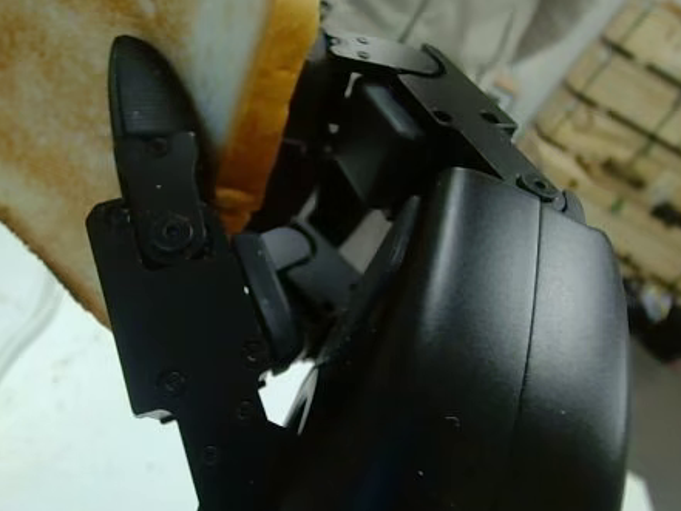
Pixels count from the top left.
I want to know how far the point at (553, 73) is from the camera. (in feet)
9.3
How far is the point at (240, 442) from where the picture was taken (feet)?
0.2
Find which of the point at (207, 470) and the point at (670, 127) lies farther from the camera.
point at (670, 127)
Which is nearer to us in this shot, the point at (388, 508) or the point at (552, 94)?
point at (388, 508)
